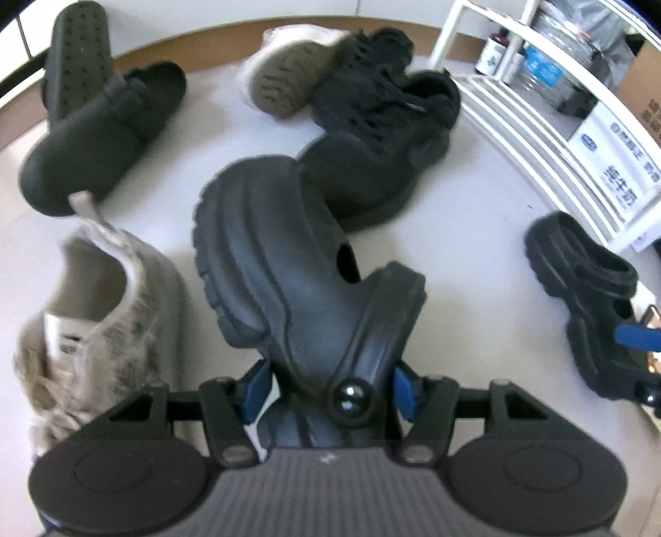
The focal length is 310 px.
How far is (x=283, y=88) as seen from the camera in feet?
1.077

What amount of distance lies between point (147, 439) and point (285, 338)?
0.082 m

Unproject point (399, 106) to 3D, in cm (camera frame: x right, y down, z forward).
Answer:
(7.5, -19.5, 27.8)

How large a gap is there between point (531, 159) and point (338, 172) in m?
0.419

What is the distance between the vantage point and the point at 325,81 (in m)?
0.356

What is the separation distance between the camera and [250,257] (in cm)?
14.0

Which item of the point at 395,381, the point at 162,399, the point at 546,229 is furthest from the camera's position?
the point at 546,229

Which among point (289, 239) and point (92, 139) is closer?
point (289, 239)

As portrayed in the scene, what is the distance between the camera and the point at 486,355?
0.901ft

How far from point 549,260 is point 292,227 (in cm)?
32.4

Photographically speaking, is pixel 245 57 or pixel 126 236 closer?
pixel 126 236

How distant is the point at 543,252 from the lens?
304mm

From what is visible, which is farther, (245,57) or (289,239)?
(245,57)

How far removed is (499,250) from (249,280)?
314mm

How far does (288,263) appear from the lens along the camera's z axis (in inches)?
5.38

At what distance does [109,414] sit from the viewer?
6.7 cm

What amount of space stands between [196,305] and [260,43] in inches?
20.03

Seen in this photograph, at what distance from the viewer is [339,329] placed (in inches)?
5.03

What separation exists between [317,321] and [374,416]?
47mm

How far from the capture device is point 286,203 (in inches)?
5.70

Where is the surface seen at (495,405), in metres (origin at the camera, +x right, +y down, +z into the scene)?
(0.046, 0.033, 0.072)

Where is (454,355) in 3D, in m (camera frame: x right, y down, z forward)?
(0.121, 0.064, 0.272)

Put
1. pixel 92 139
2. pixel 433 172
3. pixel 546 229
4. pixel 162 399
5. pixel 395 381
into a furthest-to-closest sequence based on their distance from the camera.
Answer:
pixel 433 172
pixel 546 229
pixel 92 139
pixel 395 381
pixel 162 399
